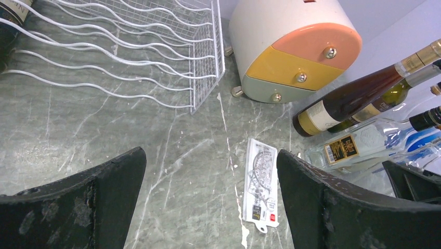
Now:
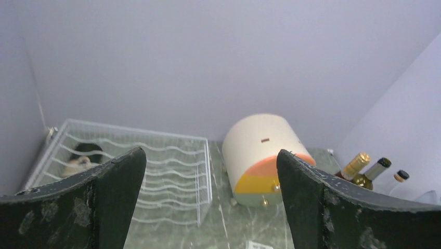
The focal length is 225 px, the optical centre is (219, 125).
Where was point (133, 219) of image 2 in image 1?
[100, 90]
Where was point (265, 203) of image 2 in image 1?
[277, 97]
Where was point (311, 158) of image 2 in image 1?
[361, 42]
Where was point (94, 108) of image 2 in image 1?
out of view
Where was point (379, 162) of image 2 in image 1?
[435, 64]
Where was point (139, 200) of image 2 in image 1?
[109, 67]
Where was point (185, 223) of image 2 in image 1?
[175, 106]
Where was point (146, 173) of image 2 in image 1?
[119, 33]
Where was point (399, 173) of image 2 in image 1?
[439, 84]
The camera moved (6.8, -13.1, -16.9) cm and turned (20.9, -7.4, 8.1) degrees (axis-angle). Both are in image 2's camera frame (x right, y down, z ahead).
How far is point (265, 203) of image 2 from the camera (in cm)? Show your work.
Match in image 1: (277, 97)
Lens distortion: small
Without the rotation = (277, 97) rotated by (-20.9, 7.4, -8.1) degrees = (312, 170)
Shift in x = 312 - 265 = 47 px
Pixels from centre = 312 - 219 = 93 px
Depth = (focal length × move right - pixels from centre × move ahead) / shift = (225 × 6.8 - 93 × (-16.9)) / 47 = (1530 - (-1571.7)) / 47 = 3101.7 / 47 = 66.0 cm
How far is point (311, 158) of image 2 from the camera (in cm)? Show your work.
Match in image 1: (361, 42)
Lens distortion: small
Without the rotation = (361, 42) rotated by (-20.9, 7.4, -8.1) degrees = (383, 103)
Shift in x = 383 - 311 = 72 px
Pixels from centre = 383 - 219 = 164 px
Depth = (focal length × move right - pixels from centre × move ahead) / shift = (225 × 6.8 - 164 × (-16.9)) / 72 = (1530 - (-2771.6)) / 72 = 4301.6 / 72 = 59.7 cm
